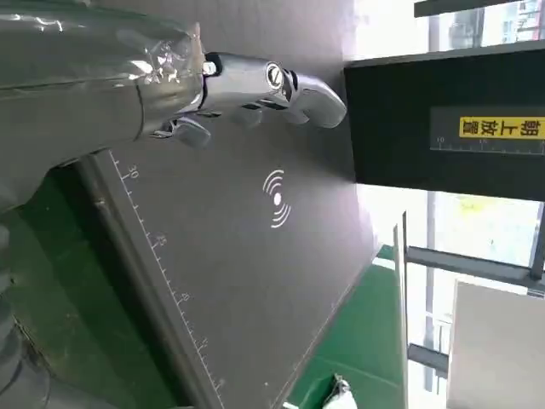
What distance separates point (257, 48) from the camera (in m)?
0.237

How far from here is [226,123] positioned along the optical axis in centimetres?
22.1

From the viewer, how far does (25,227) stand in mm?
153

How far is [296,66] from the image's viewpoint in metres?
0.281

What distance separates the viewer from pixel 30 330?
0.531 feet
